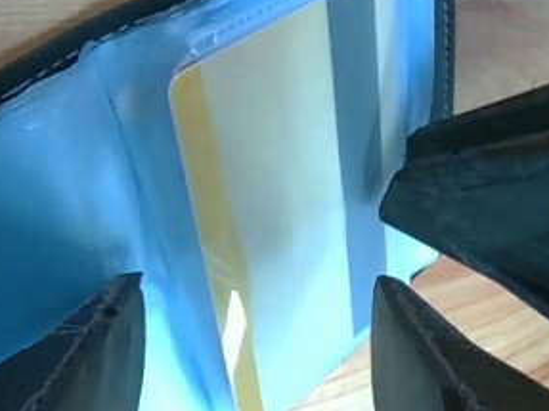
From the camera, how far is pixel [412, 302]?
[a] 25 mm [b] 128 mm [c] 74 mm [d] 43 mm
b
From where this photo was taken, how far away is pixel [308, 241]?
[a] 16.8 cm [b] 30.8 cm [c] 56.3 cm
a
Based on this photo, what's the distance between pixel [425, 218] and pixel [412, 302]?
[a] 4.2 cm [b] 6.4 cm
a
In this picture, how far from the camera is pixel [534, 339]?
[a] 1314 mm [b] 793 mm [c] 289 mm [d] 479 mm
c
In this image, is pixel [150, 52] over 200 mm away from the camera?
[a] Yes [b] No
b
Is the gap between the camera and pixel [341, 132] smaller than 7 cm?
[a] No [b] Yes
a
